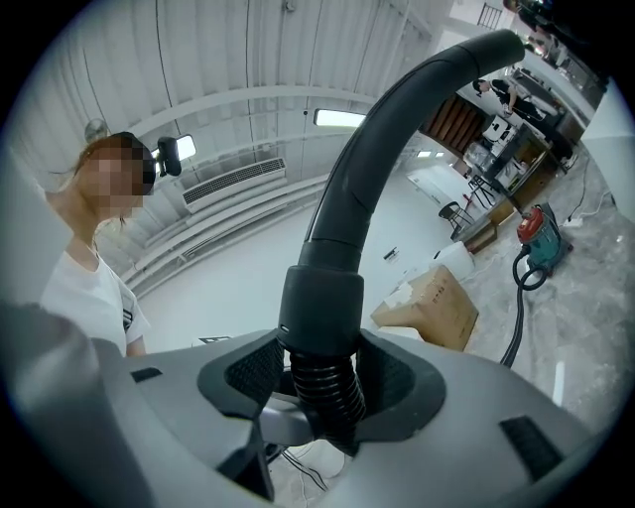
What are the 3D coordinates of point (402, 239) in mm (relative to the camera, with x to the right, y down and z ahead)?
(1442, -291, 2438)

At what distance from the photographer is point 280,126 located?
143.0cm

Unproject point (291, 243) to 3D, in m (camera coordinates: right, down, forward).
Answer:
(-0.412, -0.178, 2.098)

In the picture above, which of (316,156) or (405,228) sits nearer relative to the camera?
(316,156)

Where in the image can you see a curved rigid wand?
(397, 128)

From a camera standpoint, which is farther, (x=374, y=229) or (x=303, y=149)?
(x=374, y=229)

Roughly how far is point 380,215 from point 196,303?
3.202 meters

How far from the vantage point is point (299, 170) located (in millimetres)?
2172

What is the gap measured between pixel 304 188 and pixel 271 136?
86.5 cm

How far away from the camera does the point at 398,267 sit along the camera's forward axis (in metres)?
2.142

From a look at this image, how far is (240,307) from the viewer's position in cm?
161.5

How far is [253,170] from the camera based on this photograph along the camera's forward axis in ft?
5.008

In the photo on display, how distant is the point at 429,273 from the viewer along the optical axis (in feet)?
4.176

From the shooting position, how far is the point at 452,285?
1.053m

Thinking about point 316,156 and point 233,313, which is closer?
point 233,313

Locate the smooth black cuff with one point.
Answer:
(318, 307)

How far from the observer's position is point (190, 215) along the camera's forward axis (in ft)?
4.603

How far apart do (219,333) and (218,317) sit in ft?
0.655

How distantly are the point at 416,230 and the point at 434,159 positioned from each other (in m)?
5.106
